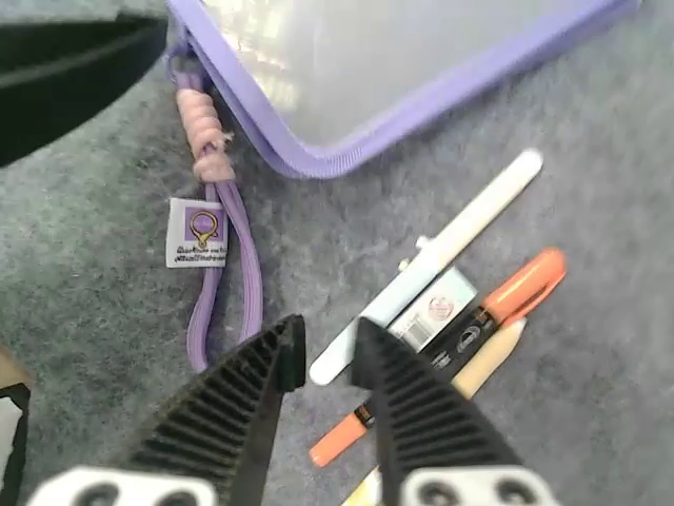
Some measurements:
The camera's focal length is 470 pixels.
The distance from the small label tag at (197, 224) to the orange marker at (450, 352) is 0.126 m.
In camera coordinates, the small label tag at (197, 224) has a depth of 0.216 m.
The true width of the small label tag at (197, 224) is 0.026 m.
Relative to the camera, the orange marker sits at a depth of 0.204 m.
